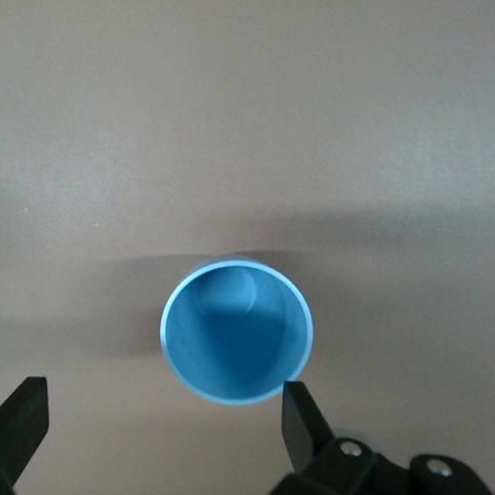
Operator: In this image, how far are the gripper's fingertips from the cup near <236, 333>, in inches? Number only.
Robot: 5.6
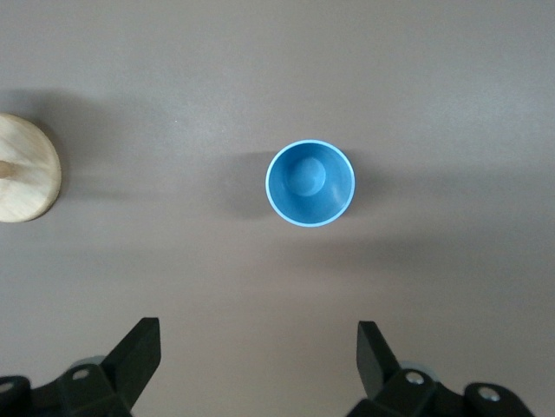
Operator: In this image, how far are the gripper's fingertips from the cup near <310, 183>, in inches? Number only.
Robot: 10.4
